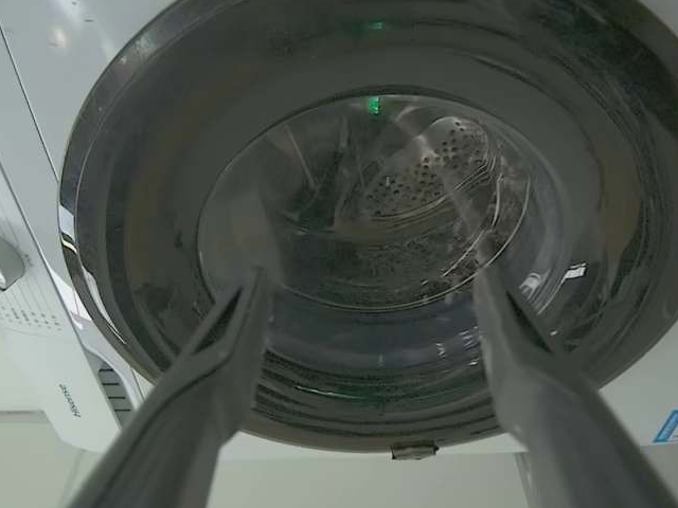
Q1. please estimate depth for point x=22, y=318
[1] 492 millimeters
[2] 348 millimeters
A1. 1

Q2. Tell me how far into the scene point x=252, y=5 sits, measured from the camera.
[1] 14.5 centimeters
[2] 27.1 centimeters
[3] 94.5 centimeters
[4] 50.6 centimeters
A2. 2

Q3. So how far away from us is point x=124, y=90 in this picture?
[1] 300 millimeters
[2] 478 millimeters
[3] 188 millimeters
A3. 1

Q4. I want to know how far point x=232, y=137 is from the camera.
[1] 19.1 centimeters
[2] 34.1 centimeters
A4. 2

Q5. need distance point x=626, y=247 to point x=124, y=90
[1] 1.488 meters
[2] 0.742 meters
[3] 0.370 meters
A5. 3

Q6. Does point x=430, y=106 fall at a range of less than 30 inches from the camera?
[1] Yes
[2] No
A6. 1

